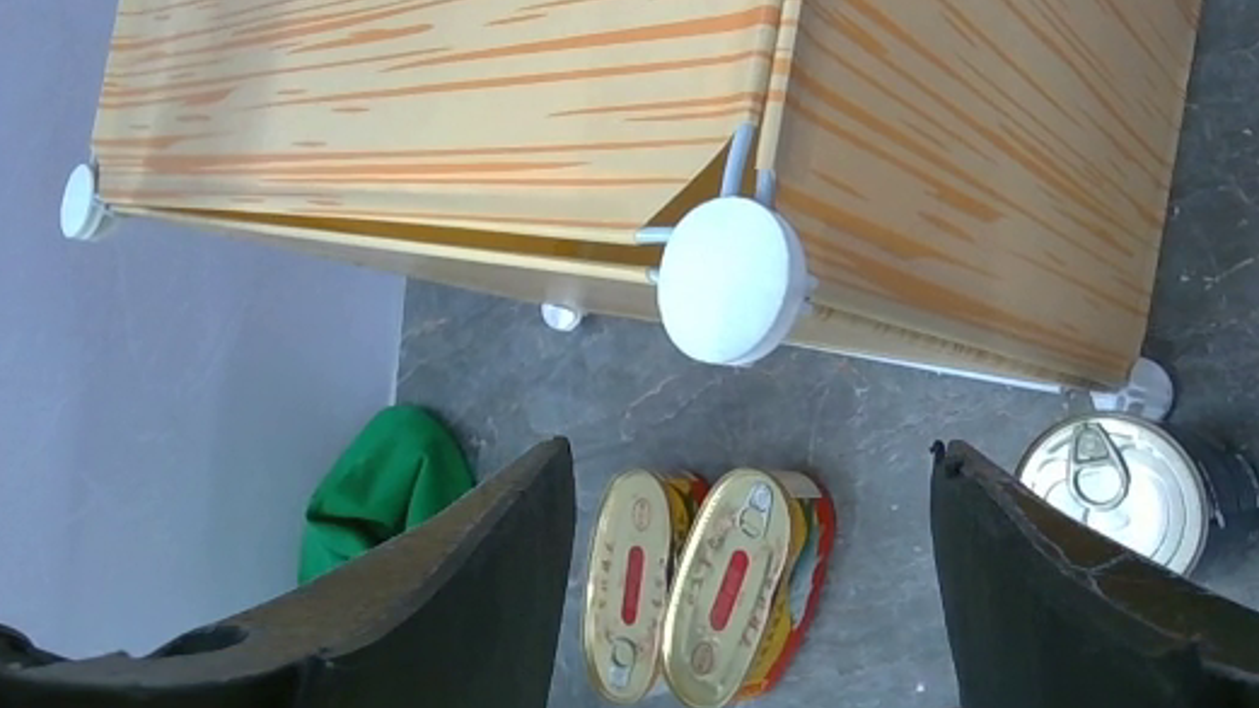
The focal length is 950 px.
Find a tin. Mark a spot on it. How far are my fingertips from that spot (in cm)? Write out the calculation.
Where the fingertips would meet: at (749, 472), depth ≈ 14.9 cm
Tin: at (646, 518), depth ≈ 58.2 cm
Forward = object depth − fingertip depth = 58.2 − 14.9 = 43.3 cm
Right of the fingertips ≈ -6.8 cm
Down from the fingertips ≈ 7.7 cm
Distance = √(forward² + right² + down²) = √(43.3² + (-6.8)² + 7.7²) = 44.5 cm
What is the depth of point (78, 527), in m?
0.725
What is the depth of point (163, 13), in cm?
41.5
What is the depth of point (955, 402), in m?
0.505
